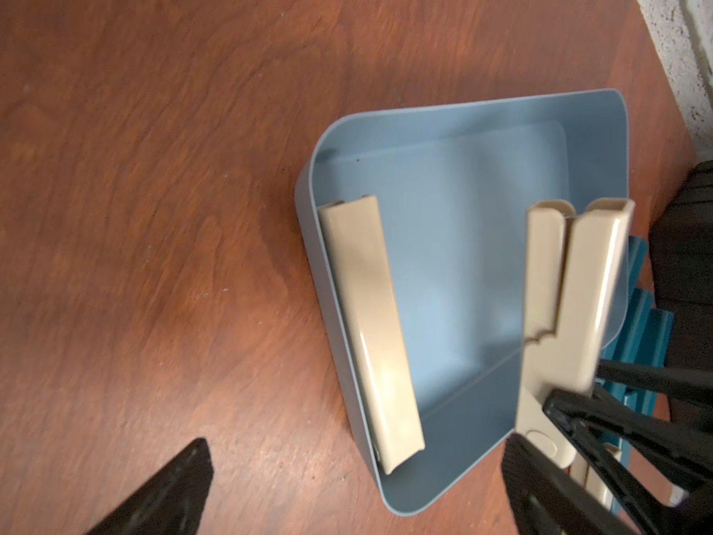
end effector aim correction toward the plain cream bar @ column 350, row 224 (mm) ... 5 to the left and 48 up
the light blue storage box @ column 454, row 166 horizontal offset from tool tip (mm) ... 62 to the right
jaw tips to the light blue storage box forward along the gripper's pointing direction (mm) ... 146
